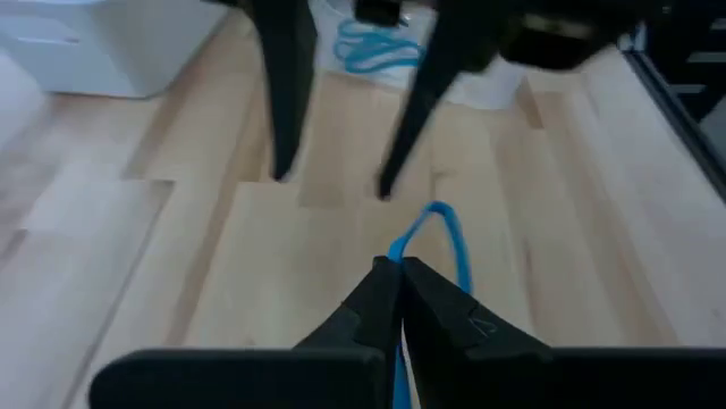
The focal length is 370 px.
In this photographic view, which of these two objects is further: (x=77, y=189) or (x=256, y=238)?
(x=77, y=189)

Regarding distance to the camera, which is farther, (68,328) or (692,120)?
(692,120)

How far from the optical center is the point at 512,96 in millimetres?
301

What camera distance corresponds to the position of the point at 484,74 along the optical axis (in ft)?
0.99

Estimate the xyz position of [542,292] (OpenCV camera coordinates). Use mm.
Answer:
(96, 46, 200)

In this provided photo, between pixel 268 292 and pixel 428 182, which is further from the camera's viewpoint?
pixel 428 182

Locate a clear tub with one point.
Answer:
[486, 89]

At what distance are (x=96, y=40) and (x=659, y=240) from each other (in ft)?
1.30

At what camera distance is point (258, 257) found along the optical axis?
0.21 meters

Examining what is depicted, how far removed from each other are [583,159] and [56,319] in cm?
33.9

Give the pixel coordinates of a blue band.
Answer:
(457, 243)

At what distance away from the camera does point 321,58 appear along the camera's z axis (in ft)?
1.10

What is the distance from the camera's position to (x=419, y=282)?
3.40 inches

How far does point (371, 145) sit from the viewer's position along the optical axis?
26.9 centimetres

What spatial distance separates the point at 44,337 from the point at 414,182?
0.736 feet

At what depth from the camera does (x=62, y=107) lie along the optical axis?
30.3 centimetres

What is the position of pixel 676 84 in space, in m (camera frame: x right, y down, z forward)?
(0.400, -0.159, 0.469)

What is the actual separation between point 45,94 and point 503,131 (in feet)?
1.26

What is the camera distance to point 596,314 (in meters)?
0.19
